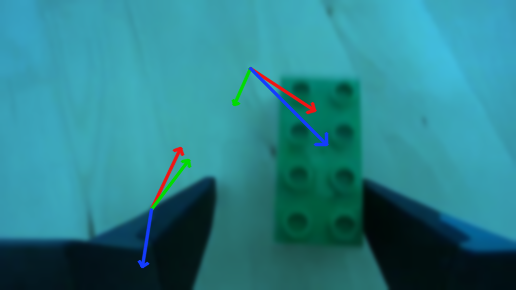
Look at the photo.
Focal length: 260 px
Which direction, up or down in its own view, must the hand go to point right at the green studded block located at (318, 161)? up
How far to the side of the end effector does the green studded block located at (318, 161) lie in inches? right by 0.5
